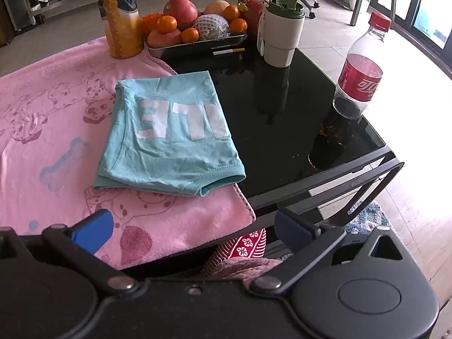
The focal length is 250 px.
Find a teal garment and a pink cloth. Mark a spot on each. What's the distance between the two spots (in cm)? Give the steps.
Teal garment: pixel (170, 142), depth ~ 38.2 cm
Pink cloth: pixel (26, 150), depth ~ 40.9 cm
Difference across the image ~ 29.2 cm
Depth difference = 40.9 - 38.2 = 2.7 cm
Total distance = sqrt(difference across the image**2 + depth difference**2) = sqrt(29.2**2 + 2.7**2) = 29.3 cm
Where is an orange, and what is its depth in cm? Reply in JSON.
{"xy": [166, 24], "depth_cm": 50.1}
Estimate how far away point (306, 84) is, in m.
0.495
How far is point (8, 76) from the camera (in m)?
0.592
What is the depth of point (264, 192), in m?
0.342
